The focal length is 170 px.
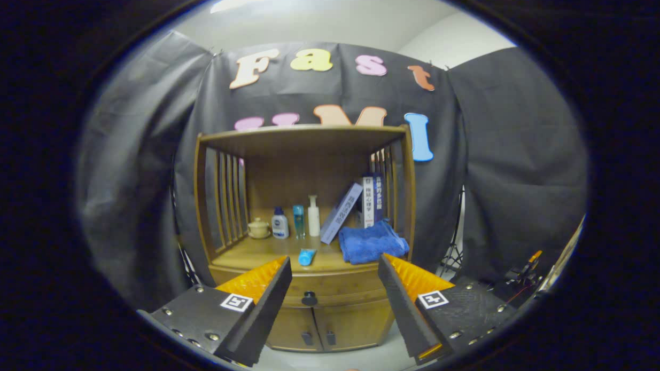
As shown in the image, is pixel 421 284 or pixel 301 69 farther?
pixel 301 69

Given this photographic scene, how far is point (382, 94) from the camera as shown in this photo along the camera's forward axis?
0.822 metres

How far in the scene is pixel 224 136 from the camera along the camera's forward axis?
0.364m

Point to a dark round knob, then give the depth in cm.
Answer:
[309, 298], 34.1 cm

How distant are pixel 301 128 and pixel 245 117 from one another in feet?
1.782

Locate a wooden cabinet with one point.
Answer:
(306,206)

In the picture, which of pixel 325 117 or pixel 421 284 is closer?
pixel 421 284

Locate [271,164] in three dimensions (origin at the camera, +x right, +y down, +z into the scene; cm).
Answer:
(-24.9, -10.3, 71.8)

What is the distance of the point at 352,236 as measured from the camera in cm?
46.3

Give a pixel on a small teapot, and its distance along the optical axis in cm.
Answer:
(258,228), 60.9 cm

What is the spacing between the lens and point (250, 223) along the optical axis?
69.6 centimetres

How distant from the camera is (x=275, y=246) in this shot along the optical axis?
547 mm

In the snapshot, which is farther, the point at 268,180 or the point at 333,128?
the point at 268,180

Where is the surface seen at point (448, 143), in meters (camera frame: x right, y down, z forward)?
(0.676, -0.288, 0.817)

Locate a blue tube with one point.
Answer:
[306, 255]

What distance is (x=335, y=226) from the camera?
55.9 centimetres

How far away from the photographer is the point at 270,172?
718 mm

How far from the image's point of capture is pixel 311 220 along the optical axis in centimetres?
67.1

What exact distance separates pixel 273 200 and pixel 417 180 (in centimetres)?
70.0

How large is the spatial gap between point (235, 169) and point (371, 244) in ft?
1.830

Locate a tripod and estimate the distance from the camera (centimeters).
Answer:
[452, 249], 95.2 centimeters

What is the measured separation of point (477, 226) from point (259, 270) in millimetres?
1245

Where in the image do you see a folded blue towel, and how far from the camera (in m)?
(372, 241), 0.420 m
